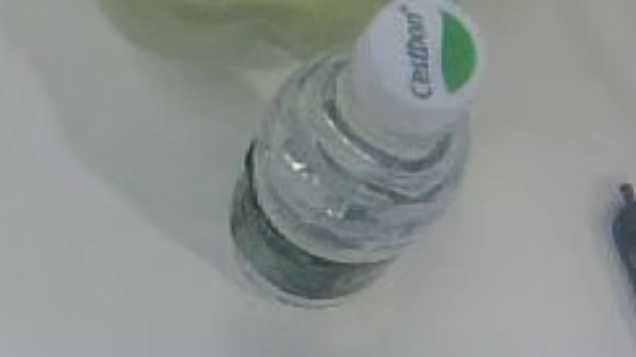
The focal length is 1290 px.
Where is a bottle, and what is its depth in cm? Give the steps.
Location: (358, 156)
Edge pixels: (290, 77), (433, 220)
Span in the image = sqrt((433 - 290)^2 + (220 - 77)^2) = 202 px
Physical span ≈ 5.7 cm
Distance from the camera = focal length * physical span / span in the image = 1290 * 5.7 / 202 = 36.4 cm
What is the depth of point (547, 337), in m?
0.49
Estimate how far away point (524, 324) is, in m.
0.49
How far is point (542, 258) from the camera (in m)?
0.50
